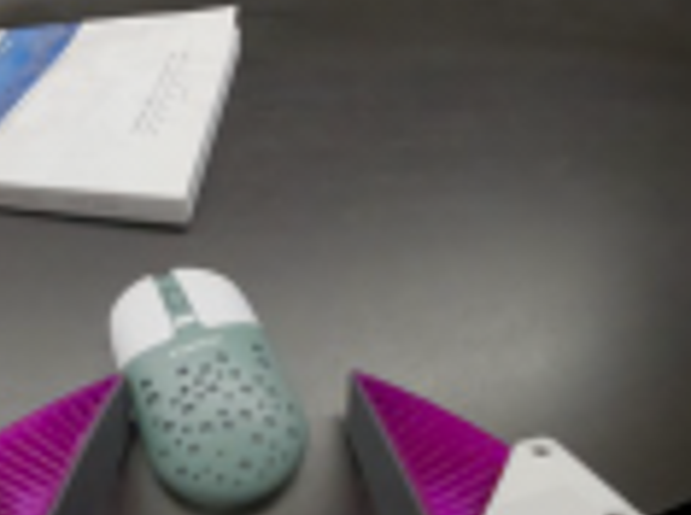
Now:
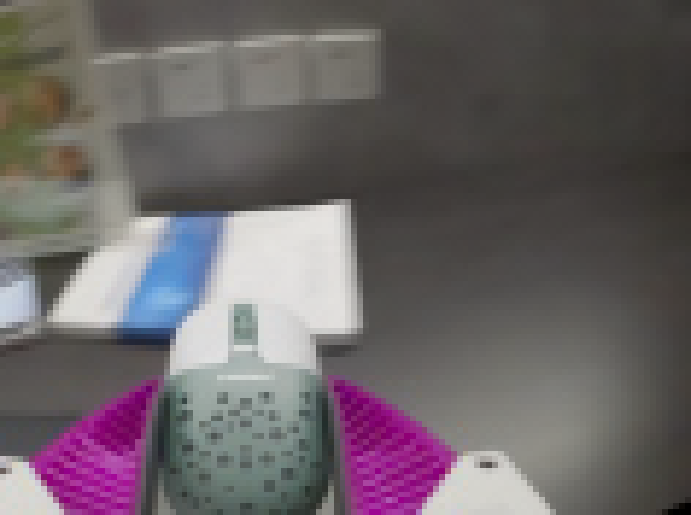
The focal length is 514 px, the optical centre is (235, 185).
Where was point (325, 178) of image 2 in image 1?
out of view
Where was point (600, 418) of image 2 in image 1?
[613, 431]
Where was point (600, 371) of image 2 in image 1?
[621, 333]
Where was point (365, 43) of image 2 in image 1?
out of view
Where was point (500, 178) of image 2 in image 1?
[484, 18]
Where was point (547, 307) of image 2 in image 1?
[541, 200]
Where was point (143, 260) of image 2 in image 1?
out of view
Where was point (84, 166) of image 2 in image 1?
out of view
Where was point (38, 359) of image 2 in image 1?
out of view
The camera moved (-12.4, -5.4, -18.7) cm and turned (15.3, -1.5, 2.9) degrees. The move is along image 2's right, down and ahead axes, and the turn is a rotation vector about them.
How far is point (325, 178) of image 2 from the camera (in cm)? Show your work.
Same point in image 1: out of view, so can't triangulate
Depth by eye ~ 71.9 cm
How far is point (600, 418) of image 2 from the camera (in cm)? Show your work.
Same point in image 1: (613, 431)
Lens distortion: too large to triangulate
Depth by eye ~ 31.0 cm
